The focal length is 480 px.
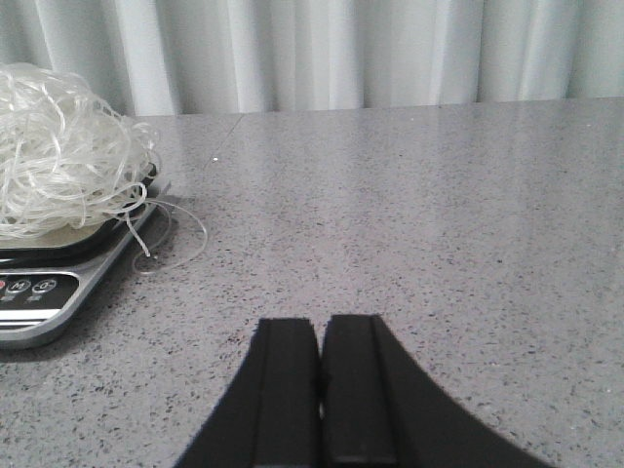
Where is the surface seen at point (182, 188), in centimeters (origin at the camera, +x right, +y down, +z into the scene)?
(-11.5, -3.1, 43.8)

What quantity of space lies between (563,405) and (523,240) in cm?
14.3

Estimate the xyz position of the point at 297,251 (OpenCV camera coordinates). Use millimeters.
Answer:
(-7, 19, 327)

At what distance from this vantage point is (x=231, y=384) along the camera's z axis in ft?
0.274

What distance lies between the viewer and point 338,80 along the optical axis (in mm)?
666

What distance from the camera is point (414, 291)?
27.8 centimetres

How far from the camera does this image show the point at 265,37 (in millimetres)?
656

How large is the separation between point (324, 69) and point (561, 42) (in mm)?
313

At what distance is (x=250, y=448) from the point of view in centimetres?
6.8

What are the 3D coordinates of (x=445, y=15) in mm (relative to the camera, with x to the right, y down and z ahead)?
(176, -268, 624)

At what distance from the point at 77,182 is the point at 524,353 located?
0.255 meters

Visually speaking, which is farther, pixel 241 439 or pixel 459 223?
pixel 459 223

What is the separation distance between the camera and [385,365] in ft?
0.283

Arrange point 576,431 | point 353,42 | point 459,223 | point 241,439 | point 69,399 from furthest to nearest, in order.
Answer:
point 353,42, point 459,223, point 69,399, point 576,431, point 241,439

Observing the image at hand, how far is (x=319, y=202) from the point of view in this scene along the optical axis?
0.397 m

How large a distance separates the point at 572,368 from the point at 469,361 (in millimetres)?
45

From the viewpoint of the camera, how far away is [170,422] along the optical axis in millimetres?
205

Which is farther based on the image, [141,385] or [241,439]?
[141,385]

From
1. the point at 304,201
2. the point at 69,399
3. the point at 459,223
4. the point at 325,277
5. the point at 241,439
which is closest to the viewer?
the point at 241,439

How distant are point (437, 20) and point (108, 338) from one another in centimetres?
56.9

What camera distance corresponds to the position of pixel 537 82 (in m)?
0.658

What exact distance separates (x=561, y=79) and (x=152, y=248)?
590 millimetres
